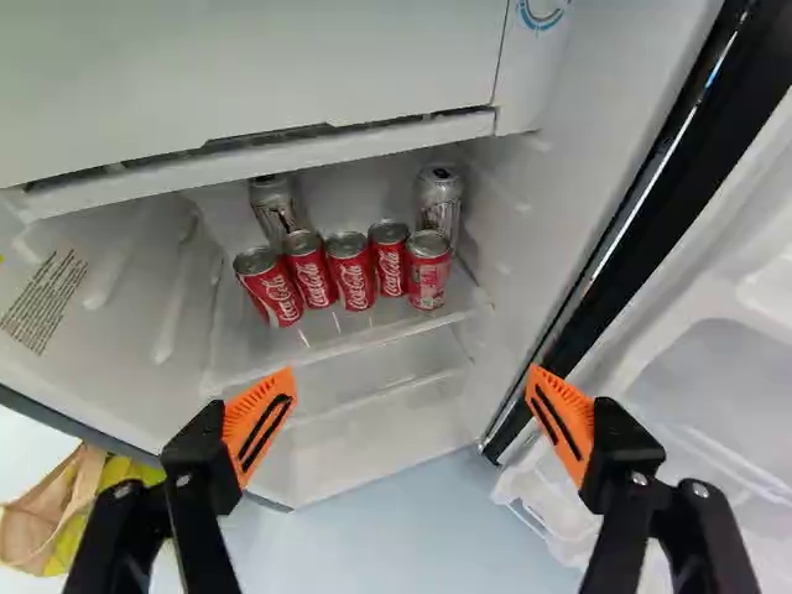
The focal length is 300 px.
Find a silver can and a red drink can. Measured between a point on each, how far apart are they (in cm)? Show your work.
Silver can: pixel (438, 185), depth ≈ 36.4 cm
Red drink can: pixel (389, 234), depth ≈ 38.1 cm
Offset across the image ≈ 8.4 cm
Depth offset = 38.1 − 36.4 = 1.7 cm
Straight-line distance = √(offset across the image² + depth offset²) = √(8.4² + 1.7²) = 8.6 cm
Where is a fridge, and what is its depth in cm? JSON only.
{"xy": [614, 130], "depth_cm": 19.6}
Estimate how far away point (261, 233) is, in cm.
50.7
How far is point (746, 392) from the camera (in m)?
0.190
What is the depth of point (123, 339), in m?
0.254
